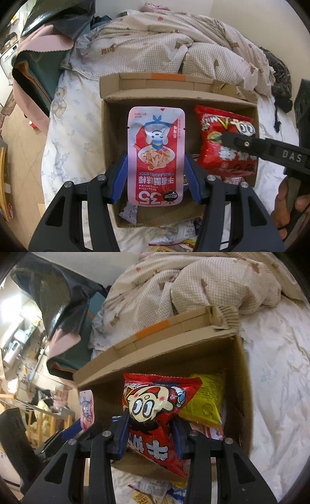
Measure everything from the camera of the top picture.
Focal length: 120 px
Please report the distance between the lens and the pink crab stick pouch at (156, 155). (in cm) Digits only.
11.4
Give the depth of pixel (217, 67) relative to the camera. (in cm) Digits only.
33.6
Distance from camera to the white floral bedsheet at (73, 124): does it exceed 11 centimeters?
yes
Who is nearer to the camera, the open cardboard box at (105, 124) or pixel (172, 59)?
open cardboard box at (105, 124)
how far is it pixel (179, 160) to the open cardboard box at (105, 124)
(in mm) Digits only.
92
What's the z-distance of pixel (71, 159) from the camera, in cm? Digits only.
22.9
